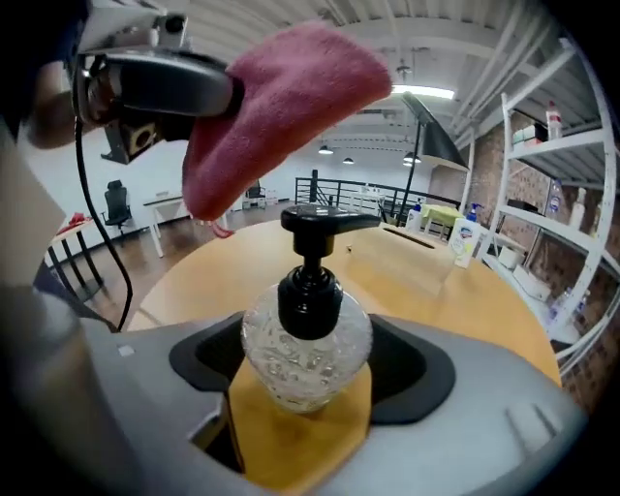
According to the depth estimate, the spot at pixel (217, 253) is 35.1 cm from the camera.
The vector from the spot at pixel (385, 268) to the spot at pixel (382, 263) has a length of 1.3 cm.
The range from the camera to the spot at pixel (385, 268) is 29.5 cm.
